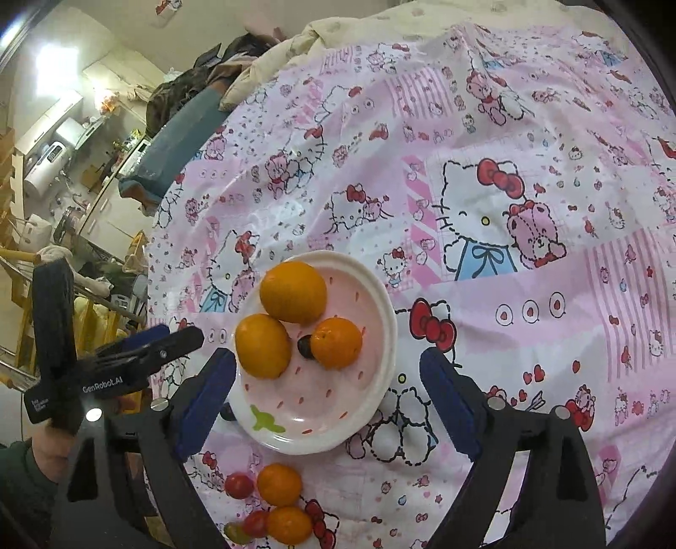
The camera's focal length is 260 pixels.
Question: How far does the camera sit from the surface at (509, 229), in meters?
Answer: 0.176m

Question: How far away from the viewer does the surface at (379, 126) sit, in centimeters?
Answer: 27.7cm

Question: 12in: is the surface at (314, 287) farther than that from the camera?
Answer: Nope

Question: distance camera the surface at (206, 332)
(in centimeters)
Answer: 32.1cm

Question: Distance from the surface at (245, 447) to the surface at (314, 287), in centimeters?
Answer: 19.4cm

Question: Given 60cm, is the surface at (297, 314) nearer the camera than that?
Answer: Yep

